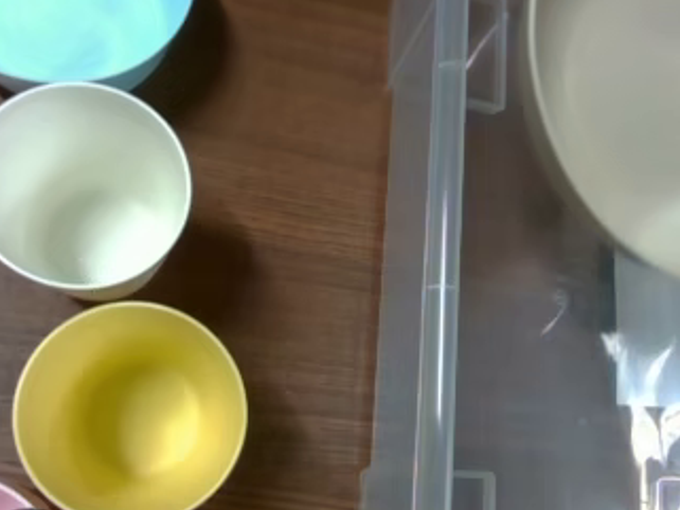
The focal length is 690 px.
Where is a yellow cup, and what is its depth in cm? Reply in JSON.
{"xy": [130, 396], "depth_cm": 31.0}
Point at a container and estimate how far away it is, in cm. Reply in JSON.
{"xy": [615, 405], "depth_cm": 38.6}
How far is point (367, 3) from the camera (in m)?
0.388
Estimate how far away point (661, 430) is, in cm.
39.1
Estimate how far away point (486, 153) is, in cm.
38.8
